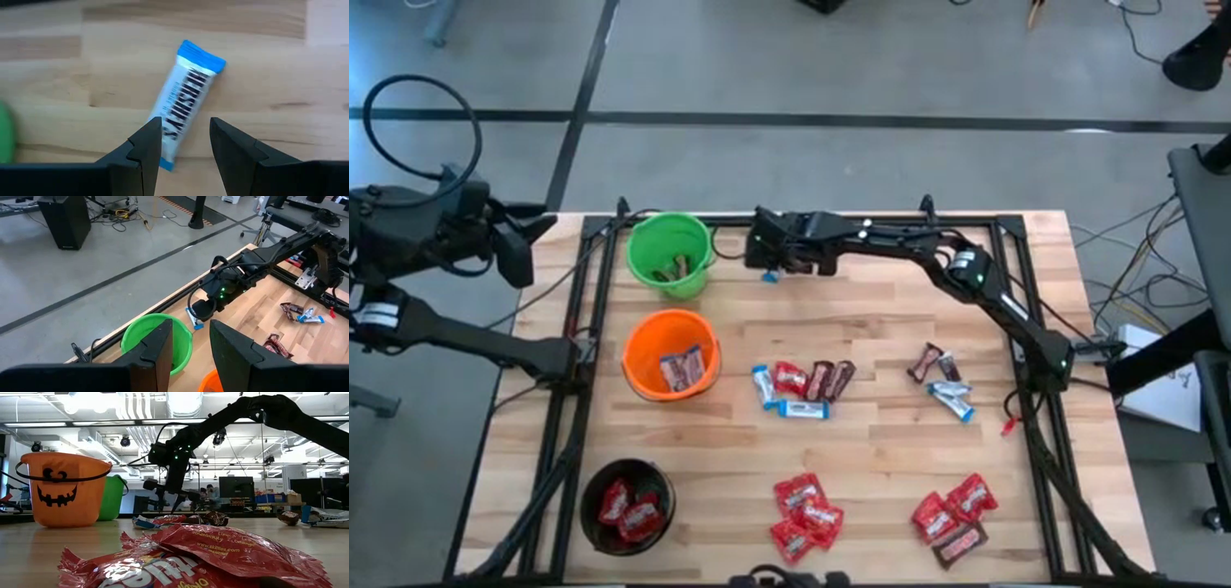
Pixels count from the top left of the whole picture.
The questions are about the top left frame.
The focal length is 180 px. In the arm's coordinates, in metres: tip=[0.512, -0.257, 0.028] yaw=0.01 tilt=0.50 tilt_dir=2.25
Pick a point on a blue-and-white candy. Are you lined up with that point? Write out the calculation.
Blue-and-white candy: pixel (186, 98)
Going straight down, the gripper lands at: (197, 123)
Offset right in the picture ≈ -0.006 m
Offset up in the picture ≈ 0.018 m
Picture right, in the arm's axes = (cos(yaw), sin(yaw)) = (cos(0.01), sin(0.01)) = (1.000, 0.010)
Picture up, in the arm's axes = (-sin(yaw), cos(yaw)) = (-0.010, 1.000)
Move = offset right × picture right + offset up × picture up = -0.006 × (1.000, 0.010) + 0.018 × (-0.010, 1.000) = (-0.006, 0.018) m
Target = tip + move = (0.512, -0.257) + (-0.006, 0.018) = (0.506, -0.239) m
Length of the move = √((-0.006)² + 0.018²) = 0.019 m
Lined up (within 0.02 m)? 0.019 < 0.02, so yes
